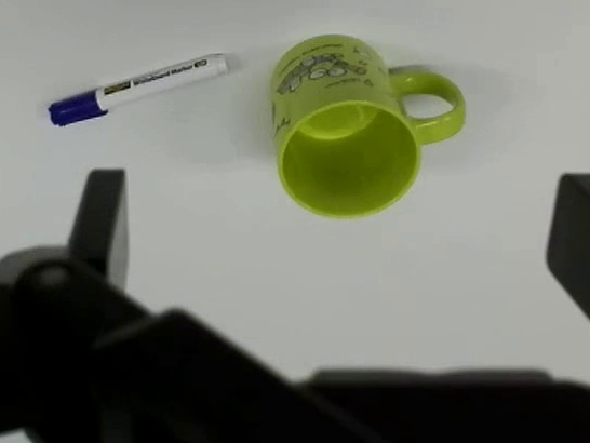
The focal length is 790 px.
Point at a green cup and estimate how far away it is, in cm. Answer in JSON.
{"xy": [347, 136], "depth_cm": 56.1}
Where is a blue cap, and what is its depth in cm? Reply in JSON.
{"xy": [74, 109], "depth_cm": 56.0}
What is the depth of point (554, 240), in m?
0.157
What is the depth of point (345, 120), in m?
0.559
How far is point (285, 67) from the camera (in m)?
0.531
